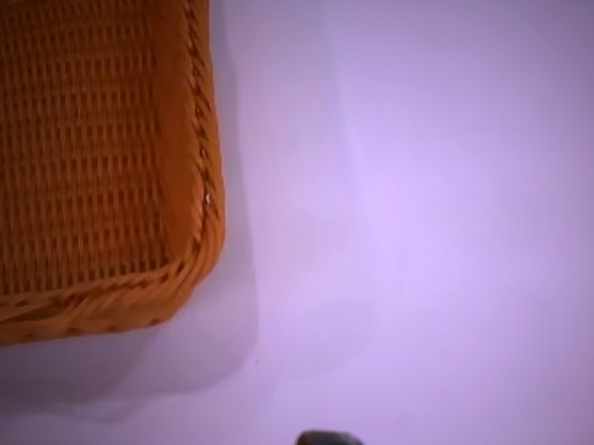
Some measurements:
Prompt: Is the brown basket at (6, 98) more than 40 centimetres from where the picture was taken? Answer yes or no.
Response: Yes

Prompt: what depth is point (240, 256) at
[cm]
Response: 53.4 centimetres

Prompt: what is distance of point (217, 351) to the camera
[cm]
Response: 50.8 centimetres

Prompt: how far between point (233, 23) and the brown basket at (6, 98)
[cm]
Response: 13.5 centimetres

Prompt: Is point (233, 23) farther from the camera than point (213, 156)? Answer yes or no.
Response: Yes

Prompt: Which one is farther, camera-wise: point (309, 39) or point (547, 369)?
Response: Point (309, 39)

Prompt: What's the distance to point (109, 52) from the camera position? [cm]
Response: 60.5 centimetres

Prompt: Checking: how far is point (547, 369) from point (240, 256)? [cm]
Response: 15.1 centimetres

